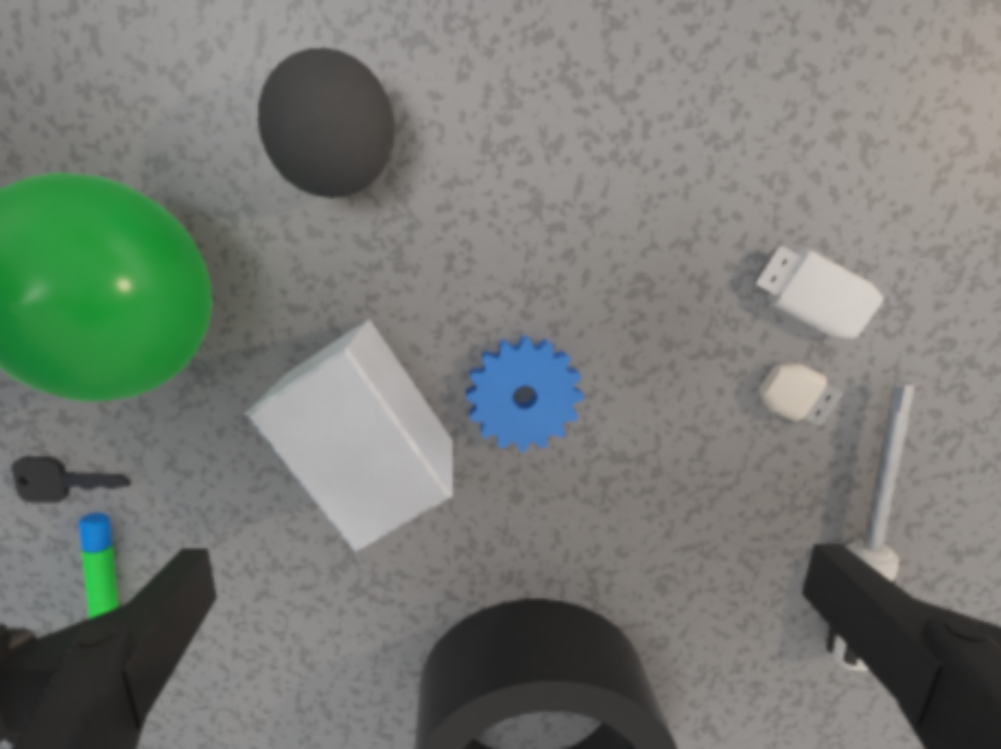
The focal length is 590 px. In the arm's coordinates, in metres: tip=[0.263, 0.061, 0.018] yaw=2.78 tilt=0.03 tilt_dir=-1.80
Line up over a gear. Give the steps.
Gear: pixel (516, 374)
Going straight down, the gripper lands at: (481, 395)
Gap right in the picture ≈ 0.013 m
Gap up in the picture ≈ 0.008 m
Picture right, in the arm's axes = (cos(yaw), sin(yaw)) = (cos(2.78), sin(2.78)) = (-0.935, 0.354)
Picture up, in the arm's axes = (-sin(yaw), cos(yaw)) = (-0.354, -0.935)
Move = gap right × picture right + gap up × picture up = 0.013 × (-0.935, 0.354) + 0.008 × (-0.354, -0.935) = (-0.015, -0.003) m
Goal = tip + move = (0.263, 0.061) + (-0.015, -0.003) = (0.248, 0.058) m
Distance to move = √((-0.015)² + (-0.003)²) = 0.015 m
Already lined up (within 0.02 m)? 0.015 < 0.02, so yes
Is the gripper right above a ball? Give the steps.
Ball: pixel (326, 123)
Going straight down, the gripper lands at: (481, 395)
Gap right in the picture ≈ -0.043 m
Gap up in the picture ≈ 0.085 m
Picture right, in the arm's axes = (cos(yaw), sin(yaw)) = (cos(2.78), sin(2.78)) = (-0.935, 0.354)
Picture up, in the arm's axes = (-sin(yaw), cos(yaw)) = (-0.354, -0.935)
Move = gap right × picture right + gap up × picture up = -0.043 × (-0.935, 0.354) + 0.085 × (-0.354, -0.935) = (0.010, -0.095) m
Goal = tip + move = (0.263, 0.061) + (0.010, -0.095) = (0.273, -0.034) m
Distance to move = √(0.010² + (-0.095)²) = 0.096 m
Lined up (within 0.02 m)? 0.096 ≥ 0.02, so no
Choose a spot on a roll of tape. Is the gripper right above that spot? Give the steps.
Roll of tape: pixel (532, 675)
Going straight down, the gripper lands at: (481, 395)
Gap right in the picture ≈ 0.018 m
Gap up in the picture ≈ -0.095 m
Picture right, in the arm's axes = (cos(yaw), sin(yaw)) = (cos(2.78), sin(2.78)) = (-0.935, 0.354)
Picture up, in the arm's axes = (-sin(yaw), cos(yaw)) = (-0.354, -0.935)
Move = gap right × picture right + gap up × picture up = 0.018 × (-0.935, 0.354) + (-0.095) × (-0.354, -0.935) = (0.017, 0.095) m
Goal = tip + move = (0.263, 0.061) + (0.017, 0.095) = (0.280, 0.156) m
Distance to move = √(0.017² + 0.095²) = 0.097 m
Lined up (within 0.02 m)? 0.097 ≥ 0.02, so no
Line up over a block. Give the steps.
Block: pixel (359, 437)
Going straight down, the gripper lands at: (481, 395)
Gap right in the picture ≈ -0.038 m
Gap up in the picture ≈ -0.001 m
Picture right, in the arm's axes = (cos(yaw), sin(yaw)) = (cos(2.78), sin(2.78)) = (-0.935, 0.354)
Picture up, in the arm's axes = (-sin(yaw), cos(yaw)) = (-0.354, -0.935)
Move = gap right × picture right + gap up × picture up = -0.038 × (-0.935, 0.354) + (-0.001) × (-0.354, -0.935) = (0.036, -0.013) m
Goal = tip + move = (0.263, 0.061) + (0.036, -0.013) = (0.299, 0.048) m
Distance to move = √(0.036² + (-0.013)²) = 0.038 m
Already lined up (within 0.02 m)? 0.038 ≥ 0.02, so no
